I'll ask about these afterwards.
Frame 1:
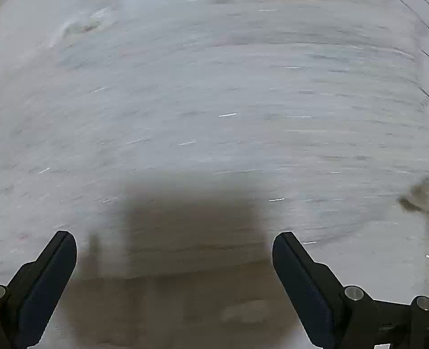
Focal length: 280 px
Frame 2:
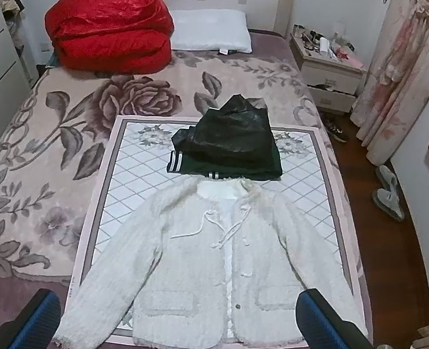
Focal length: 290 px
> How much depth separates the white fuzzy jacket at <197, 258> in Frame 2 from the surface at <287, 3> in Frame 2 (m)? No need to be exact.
0.88 m.
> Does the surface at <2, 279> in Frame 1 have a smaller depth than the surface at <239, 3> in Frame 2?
Yes.
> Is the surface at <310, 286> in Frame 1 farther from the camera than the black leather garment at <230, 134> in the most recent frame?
No.
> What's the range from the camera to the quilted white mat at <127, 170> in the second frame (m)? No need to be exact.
0.95 m.
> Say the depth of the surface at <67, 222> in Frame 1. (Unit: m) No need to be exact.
0.11 m.
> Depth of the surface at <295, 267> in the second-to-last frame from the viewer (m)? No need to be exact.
0.09 m.
